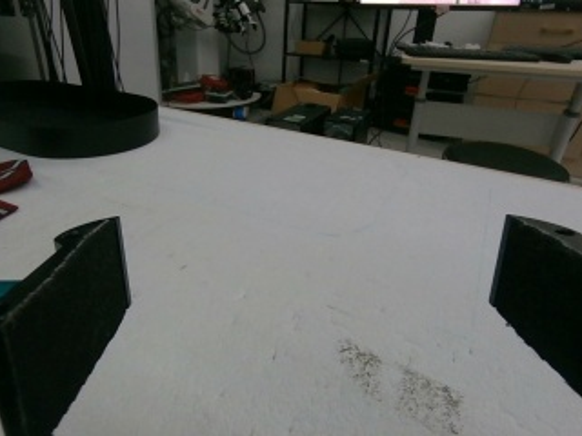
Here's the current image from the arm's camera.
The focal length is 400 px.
Q: How far does the camera sit from the spot at (39, 178)? Roughly is fine.
A: Around 31 centimetres.
Q: How far does the camera sit from the spot at (413, 88)? Roughly is fine.
A: Around 270 centimetres.
Q: How far does the camera sit from the spot at (482, 157)? Roughly is fine.
A: Around 115 centimetres.
Q: How far does the camera sit from the spot at (541, 362)? Roughly is fine.
A: Around 18 centimetres.
Q: How far does the camera sit from the spot at (459, 271)? Roughly is fine.
A: Around 23 centimetres.
Q: How far does the camera sit from the spot at (111, 169)? Roughly is fine.
A: Around 34 centimetres.
Q: At what distance from the camera does the spot at (175, 31) appear? Roughly is fine.
A: Around 244 centimetres.
